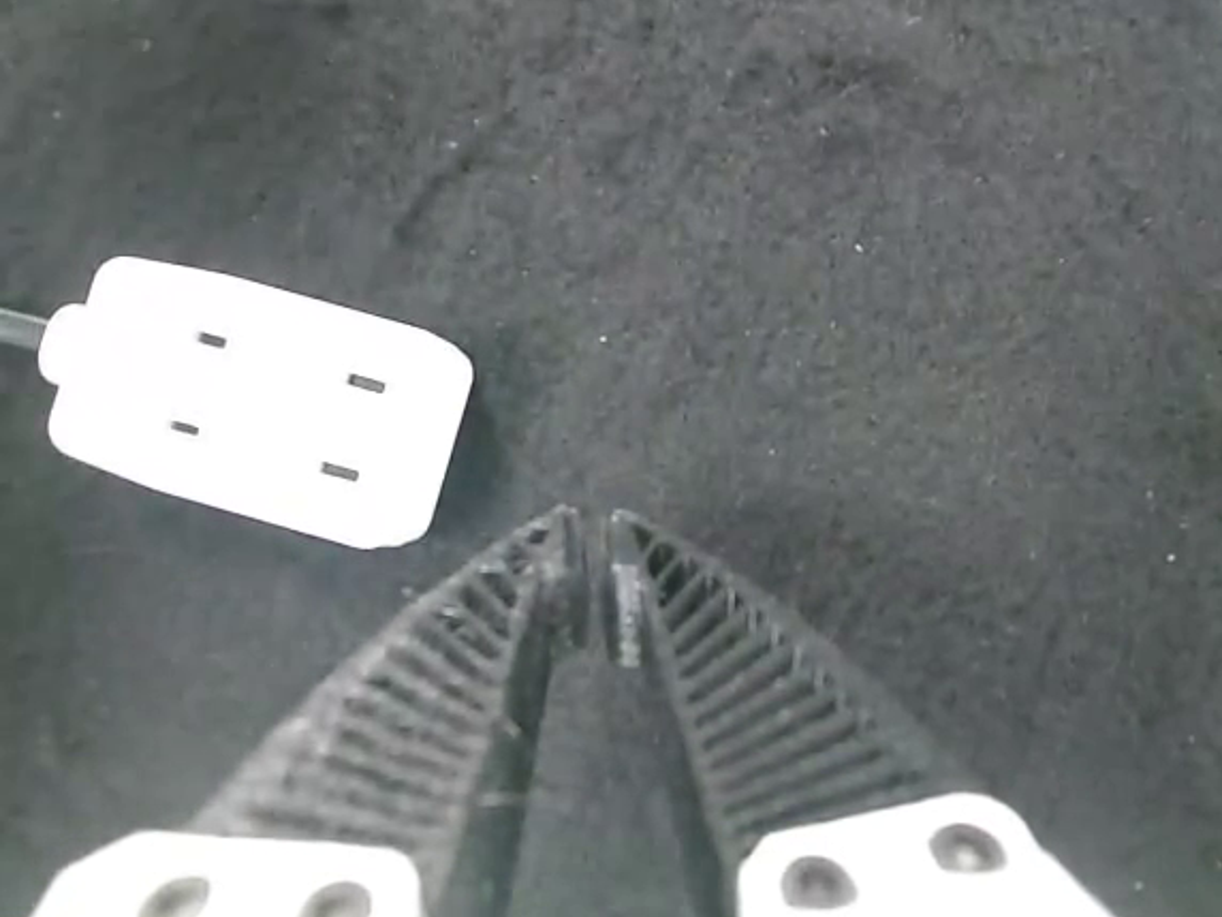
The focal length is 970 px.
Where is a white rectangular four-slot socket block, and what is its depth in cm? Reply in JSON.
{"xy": [259, 402], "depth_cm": 13.0}
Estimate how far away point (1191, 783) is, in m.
0.148
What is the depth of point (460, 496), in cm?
14.7
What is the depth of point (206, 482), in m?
0.129
